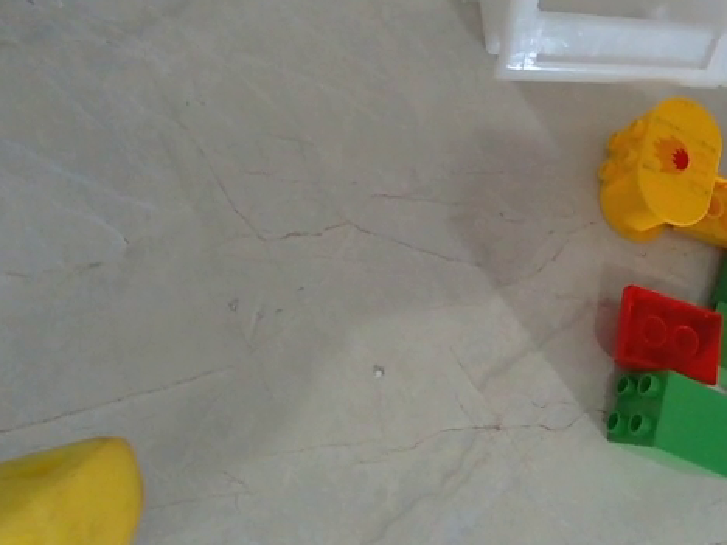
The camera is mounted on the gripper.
- Counting everything to the gripper's right as seen by the camera, is the green lego located at (667,415) one of the things counted?
- Yes
- With y measured upward from the image's bottom edge, which of the green lego located at (667,415) or the red two-stud brick located at (662,331) comes first when sorting by y descending?
- The red two-stud brick
- Which of the red two-stud brick located at (662,331) or the green lego located at (667,415) leaves more empty space between itself and the top of the image?
- The green lego
